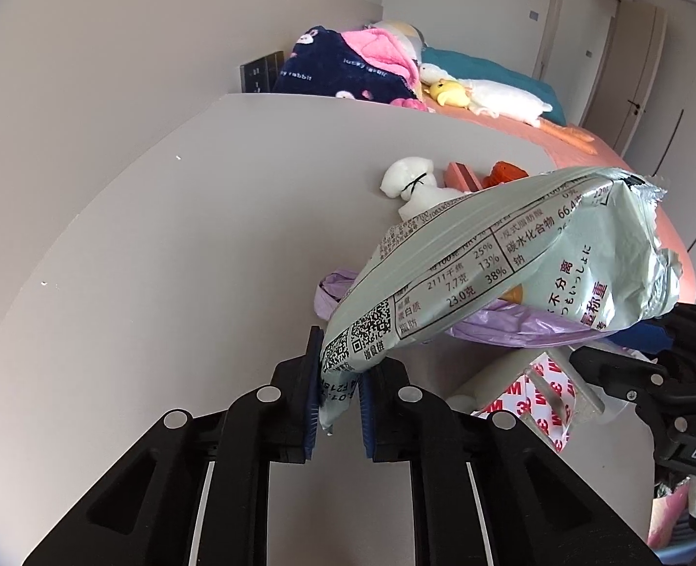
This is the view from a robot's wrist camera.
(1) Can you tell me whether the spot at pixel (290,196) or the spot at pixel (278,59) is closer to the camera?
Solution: Going with the spot at pixel (290,196).
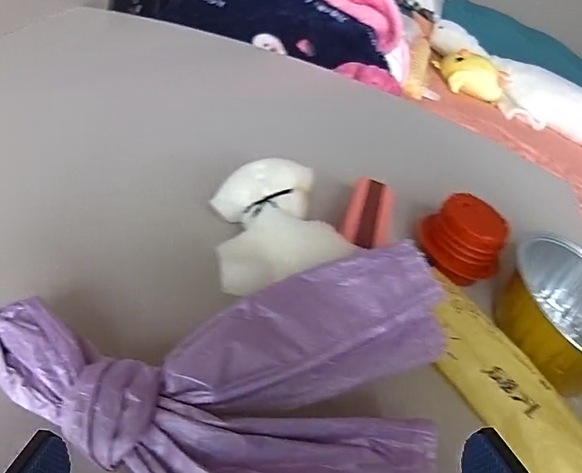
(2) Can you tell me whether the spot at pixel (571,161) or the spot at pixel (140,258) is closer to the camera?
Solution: Going with the spot at pixel (140,258).
